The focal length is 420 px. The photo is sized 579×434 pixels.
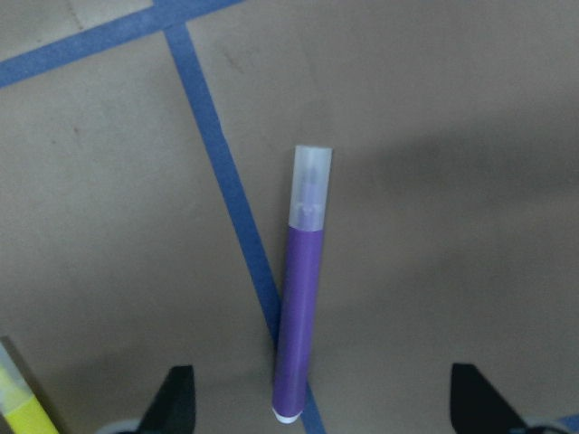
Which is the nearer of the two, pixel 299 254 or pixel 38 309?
pixel 299 254

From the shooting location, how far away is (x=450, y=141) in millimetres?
180

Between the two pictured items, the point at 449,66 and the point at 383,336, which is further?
the point at 383,336

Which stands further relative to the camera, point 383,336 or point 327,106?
point 383,336

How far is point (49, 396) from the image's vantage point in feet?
0.719

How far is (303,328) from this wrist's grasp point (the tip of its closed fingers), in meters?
0.036

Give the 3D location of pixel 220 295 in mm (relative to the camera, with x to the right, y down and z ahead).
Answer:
(-35, 38, 202)

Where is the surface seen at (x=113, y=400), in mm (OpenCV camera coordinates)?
(-94, 96, 218)

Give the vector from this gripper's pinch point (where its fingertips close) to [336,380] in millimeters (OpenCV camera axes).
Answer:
(10, 24, 49)

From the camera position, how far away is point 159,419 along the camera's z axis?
4.32 inches

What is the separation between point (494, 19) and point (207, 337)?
19.1 centimetres

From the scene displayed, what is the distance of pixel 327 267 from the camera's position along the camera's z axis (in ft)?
0.644

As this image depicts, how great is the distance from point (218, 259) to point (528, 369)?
160 millimetres

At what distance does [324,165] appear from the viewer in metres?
0.180

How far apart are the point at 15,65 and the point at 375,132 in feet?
0.522

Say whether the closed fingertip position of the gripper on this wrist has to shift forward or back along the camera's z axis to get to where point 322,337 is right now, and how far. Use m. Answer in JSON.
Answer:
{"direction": "forward", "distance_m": 0.044}

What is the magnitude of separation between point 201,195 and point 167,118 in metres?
0.037

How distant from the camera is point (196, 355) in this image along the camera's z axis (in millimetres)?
210

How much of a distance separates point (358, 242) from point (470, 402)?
8.2cm

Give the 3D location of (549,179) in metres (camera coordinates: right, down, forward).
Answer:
(0.112, -0.016, 0.182)

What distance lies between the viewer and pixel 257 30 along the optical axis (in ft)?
0.570

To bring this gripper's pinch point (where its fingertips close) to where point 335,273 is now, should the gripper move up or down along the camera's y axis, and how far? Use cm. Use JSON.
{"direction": "up", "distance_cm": 3.2}

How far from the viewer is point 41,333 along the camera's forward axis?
211 mm

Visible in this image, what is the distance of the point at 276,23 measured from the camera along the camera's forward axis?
0.567 feet

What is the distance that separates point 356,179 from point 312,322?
0.232 feet
